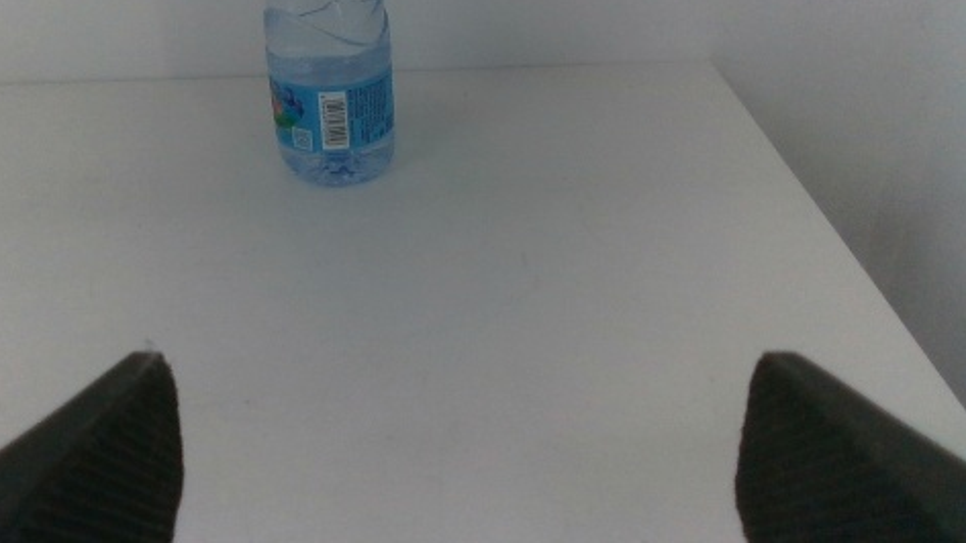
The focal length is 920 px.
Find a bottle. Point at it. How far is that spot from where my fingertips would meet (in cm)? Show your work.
Where the fingertips would meet: at (456, 429), depth ≈ 11.9 cm
Bottle: at (323, 15), depth ≈ 46.1 cm
Forward = object depth - fingertip depth = 46.1 - 11.9 = 34.2 cm
Right of the fingertips ≈ -4.5 cm
Down from the fingertips ≈ -11.5 cm
Distance = sqrt(forward^2 + right^2 + down^2) = sqrt(34.2^2 + (-4.5)^2 + (-11.5)^2) = 36.4 cm
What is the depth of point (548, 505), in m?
0.311
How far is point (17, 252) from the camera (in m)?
0.458
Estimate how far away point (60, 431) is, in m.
0.093
